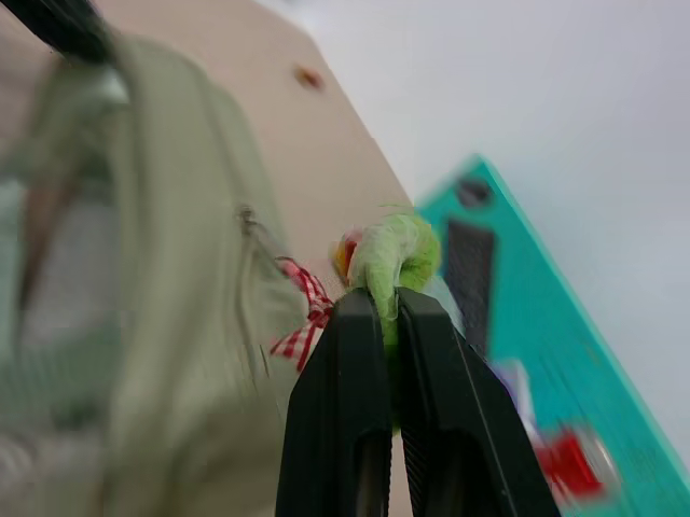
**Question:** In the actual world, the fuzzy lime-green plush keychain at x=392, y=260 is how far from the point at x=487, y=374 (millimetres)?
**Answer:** about 35 mm

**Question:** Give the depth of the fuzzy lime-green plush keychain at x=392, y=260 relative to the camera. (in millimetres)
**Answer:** about 96 mm

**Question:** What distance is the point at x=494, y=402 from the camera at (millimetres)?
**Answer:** about 64 mm

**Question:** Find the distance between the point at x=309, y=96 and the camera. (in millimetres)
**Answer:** about 726 mm

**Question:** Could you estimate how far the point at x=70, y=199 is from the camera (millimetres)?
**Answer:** about 226 mm

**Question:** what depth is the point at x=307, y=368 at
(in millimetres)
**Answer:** about 73 mm

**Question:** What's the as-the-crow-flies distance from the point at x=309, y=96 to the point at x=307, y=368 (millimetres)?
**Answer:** about 719 mm

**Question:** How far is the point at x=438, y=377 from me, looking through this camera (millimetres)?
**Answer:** about 66 mm

